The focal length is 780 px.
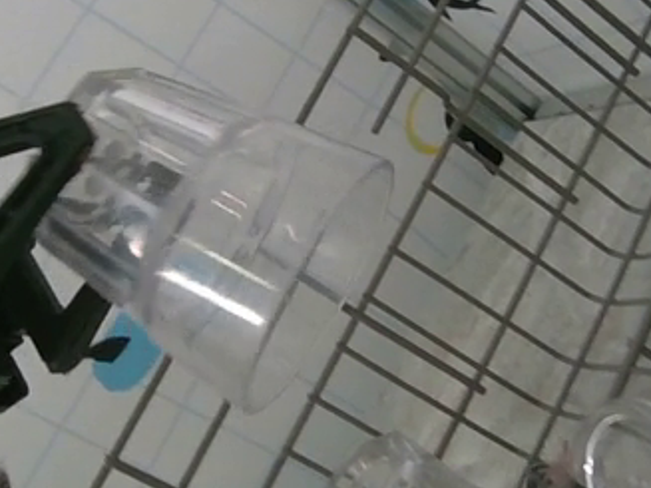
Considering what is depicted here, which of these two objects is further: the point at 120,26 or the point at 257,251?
the point at 120,26

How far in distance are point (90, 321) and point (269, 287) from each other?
102mm

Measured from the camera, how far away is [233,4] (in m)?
0.67

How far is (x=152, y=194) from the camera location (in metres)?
0.21

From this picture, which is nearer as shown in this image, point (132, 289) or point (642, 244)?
point (132, 289)

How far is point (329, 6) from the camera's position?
703mm

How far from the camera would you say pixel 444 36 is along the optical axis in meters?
0.71

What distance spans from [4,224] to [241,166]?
2.60 inches

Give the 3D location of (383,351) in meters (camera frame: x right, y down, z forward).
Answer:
(0.051, 0.098, 0.728)

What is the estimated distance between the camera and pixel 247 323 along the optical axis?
204mm

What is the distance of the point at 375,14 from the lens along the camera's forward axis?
70.1cm

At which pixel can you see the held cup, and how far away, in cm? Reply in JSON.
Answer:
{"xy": [214, 261], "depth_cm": 20.4}

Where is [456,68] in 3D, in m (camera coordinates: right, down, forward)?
(0.119, -0.162, 0.730)

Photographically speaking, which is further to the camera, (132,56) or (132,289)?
(132,56)

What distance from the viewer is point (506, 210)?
26.12 inches

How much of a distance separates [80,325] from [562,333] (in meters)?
0.35

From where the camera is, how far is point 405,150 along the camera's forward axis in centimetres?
74.2
